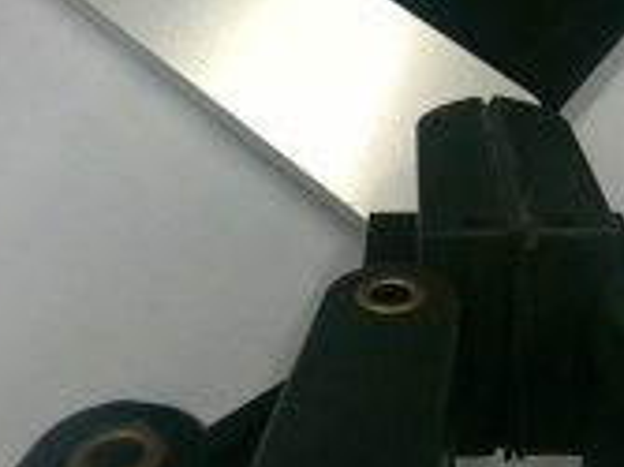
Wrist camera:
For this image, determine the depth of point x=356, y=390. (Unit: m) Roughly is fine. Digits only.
0.06
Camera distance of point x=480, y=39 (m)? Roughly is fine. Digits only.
0.11
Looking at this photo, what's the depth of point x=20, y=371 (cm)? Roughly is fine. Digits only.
11
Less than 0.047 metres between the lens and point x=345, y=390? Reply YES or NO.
NO
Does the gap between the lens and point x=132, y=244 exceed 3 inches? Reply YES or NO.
YES
